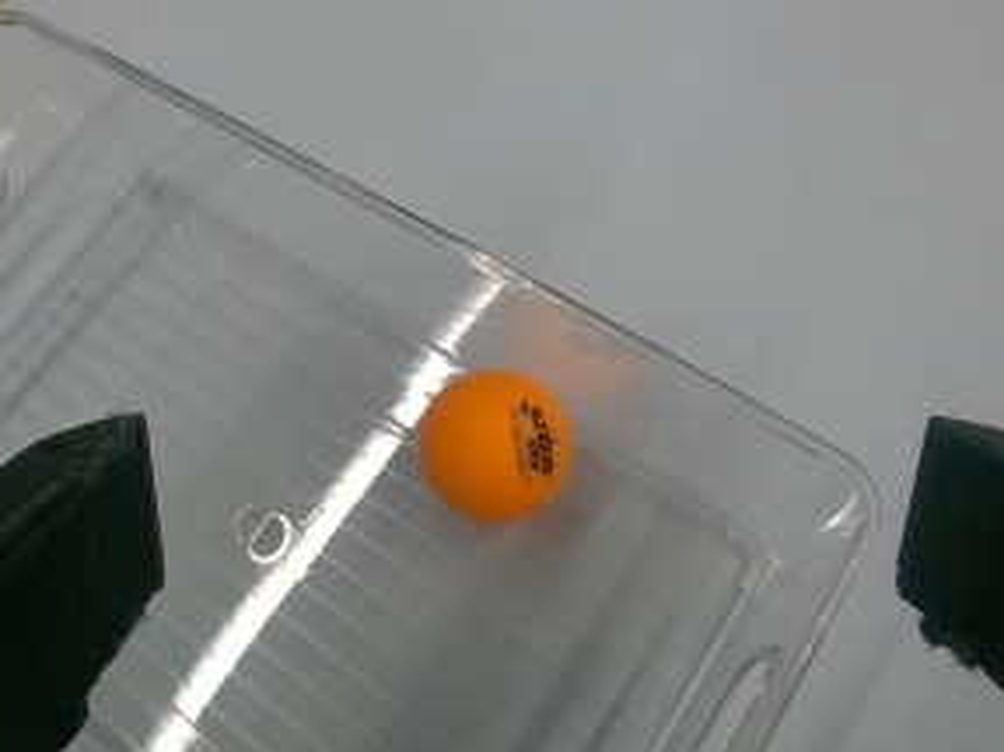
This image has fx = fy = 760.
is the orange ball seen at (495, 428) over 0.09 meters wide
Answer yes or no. no
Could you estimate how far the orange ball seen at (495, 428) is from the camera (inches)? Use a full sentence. The range from the camera to the orange ball seen at (495, 428) is 7.5 inches.
